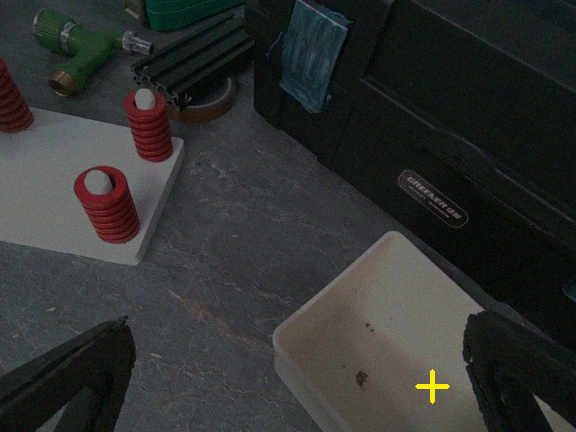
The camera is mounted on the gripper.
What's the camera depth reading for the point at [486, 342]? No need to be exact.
roughly 83 mm
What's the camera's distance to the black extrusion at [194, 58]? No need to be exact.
roughly 341 mm
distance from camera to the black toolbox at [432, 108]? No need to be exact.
roughly 222 mm
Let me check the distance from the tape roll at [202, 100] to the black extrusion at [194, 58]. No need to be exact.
roughly 41 mm
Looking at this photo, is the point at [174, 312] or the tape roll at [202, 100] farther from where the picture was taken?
the tape roll at [202, 100]
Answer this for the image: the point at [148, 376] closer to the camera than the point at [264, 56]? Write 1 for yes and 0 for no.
1
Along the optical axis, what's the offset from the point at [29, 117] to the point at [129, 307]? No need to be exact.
roughly -48 mm
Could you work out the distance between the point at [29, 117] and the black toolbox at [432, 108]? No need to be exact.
roughly 314 mm
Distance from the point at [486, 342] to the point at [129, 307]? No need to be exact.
roughly 223 mm
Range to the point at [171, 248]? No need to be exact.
roughly 269 mm
